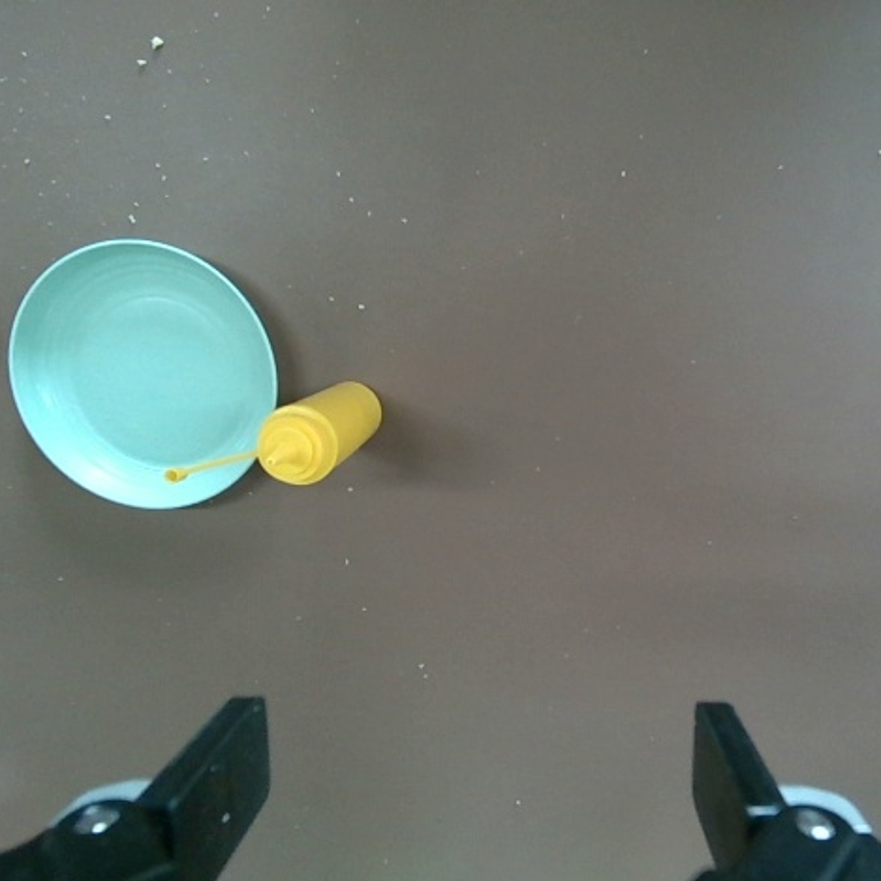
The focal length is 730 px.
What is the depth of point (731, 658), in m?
0.601
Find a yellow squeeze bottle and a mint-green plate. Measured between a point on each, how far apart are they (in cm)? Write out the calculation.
Yellow squeeze bottle: at (312, 432), depth ≈ 42.9 cm
Mint-green plate: at (141, 355), depth ≈ 55.0 cm
Gap in the image plane ≈ 18.0 cm
Depth gap = 55.0 - 42.9 = 12.1 cm
Distance = √(gap in the image plane² + depth gap²) = √(18.0² + 12.1²) = 21.7 cm
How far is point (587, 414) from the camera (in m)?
0.559
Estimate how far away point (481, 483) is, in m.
0.571
